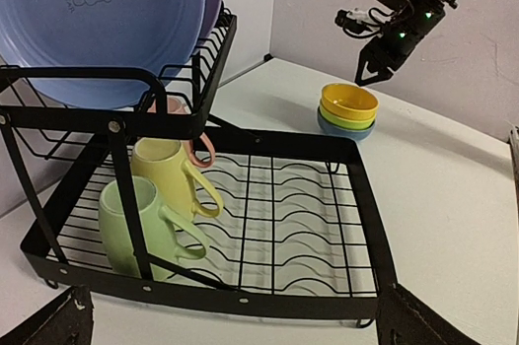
Query: From the viewpoint of someone looking back toward the camera, is the yellow mug at (160, 161) on their left or right?
1. right
2. left
Result: 1. right
Query: To move the yellow mug at (160, 161) away from the middle of the image, do I slide it left or right?
1. right
2. left
Result: 2. left
Query: Where would you grab the green mug at (160, 220), its left or right side, to pull it in toward the middle of the image?
1. right
2. left
Result: 1. right
